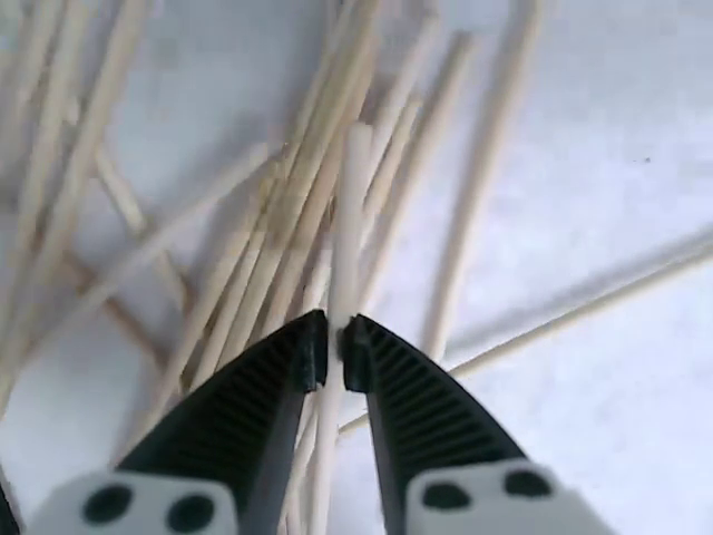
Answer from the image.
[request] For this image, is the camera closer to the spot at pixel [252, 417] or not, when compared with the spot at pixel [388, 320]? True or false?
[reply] True
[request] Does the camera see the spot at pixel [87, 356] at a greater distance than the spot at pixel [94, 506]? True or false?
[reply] True
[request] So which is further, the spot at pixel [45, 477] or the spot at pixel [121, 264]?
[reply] The spot at pixel [45, 477]
